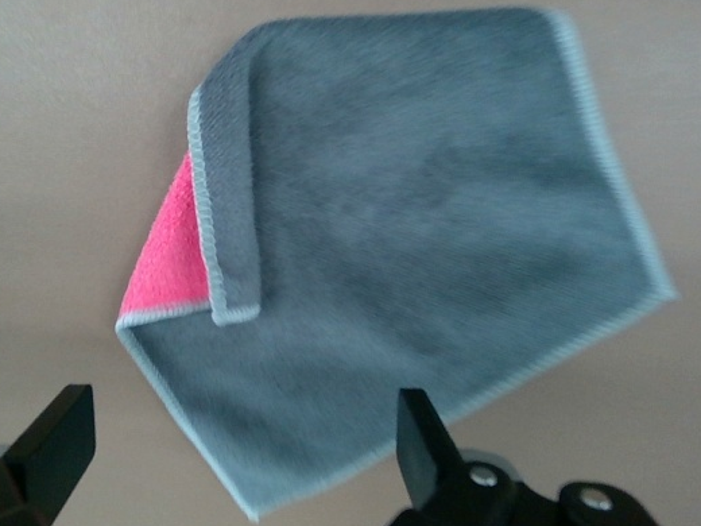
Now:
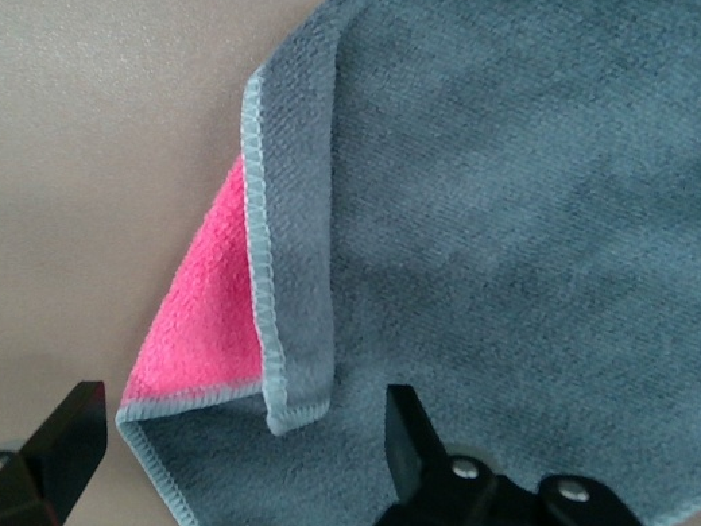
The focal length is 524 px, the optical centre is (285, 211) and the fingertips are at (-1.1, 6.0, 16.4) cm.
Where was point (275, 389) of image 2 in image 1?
[217, 297]
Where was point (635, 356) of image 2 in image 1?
[476, 273]
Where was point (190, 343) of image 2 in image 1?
[163, 273]
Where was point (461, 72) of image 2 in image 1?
[338, 81]
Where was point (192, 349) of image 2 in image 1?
[164, 277]
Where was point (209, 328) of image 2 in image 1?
[175, 263]
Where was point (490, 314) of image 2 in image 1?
[372, 248]
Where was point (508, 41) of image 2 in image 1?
[369, 58]
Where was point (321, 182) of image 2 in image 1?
[242, 161]
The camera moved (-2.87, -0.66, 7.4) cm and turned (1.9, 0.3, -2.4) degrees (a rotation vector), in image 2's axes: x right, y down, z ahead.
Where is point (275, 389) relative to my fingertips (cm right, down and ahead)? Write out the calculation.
In image 1: (217, 297)
Lens distortion: small
With the camera's turn undone = (217, 297) rotated by (-1.9, -0.3, 2.4) degrees = (210, 312)
Parallax in y = 312 - 389 = -77 px
Pixels from centre = 312 - 211 = 101 px
Depth = (focal length · move down - pixels from centre · move ahead) / parallax = (524 · (-0.66) - 101 · 7.4) / (-77) = (-345.84 - 747.4) / (-77) = -1093.24 / (-77) = 14.2 cm
Right of the camera = (x - centre x) · depth / focal length = (275 - 285) · 14.2 / 524 = -0.3 cm
Down from the camera = (y - centre y) · depth / focal length = (389 - 211) · 14.2 / 524 = 4.8 cm
Offset = (right, down, depth) - fingertips = (-0.3, 4.8, 14.2) - (-1.1, 6.0, 16.4) = (0.8, -1.2, -2.2) cm
Between the fingers? maybe
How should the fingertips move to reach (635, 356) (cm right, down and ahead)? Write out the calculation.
In image 1: (476, 273)
Lens distortion: small
With the camera's turn undone = (476, 273) rotated by (-1.9, -0.3, 2.4) degrees = (471, 298)
Parallax in x = 471 - 635 = -164 px
Pixels from centre = 471 - 285 = 186 px
Depth = (focal length · move right - pixels from centre · move ahead) / parallax = (524 · (-2.87) - 186 · 7.4) / (-164) = (-1503.88 - 1376.4) / (-164) = -2880.28 / (-164) = 17.6 cm
Right of the camera ≈ 11.9 cm
Down from the camera ≈ 5.0 cm
Offset = (right, down, depth) - fingertips = (11.9, 5.0, 17.6) - (-1.1, 6.0, 16.4) = (13.0, -1.0, 1.2) cm
Between the fingers? no
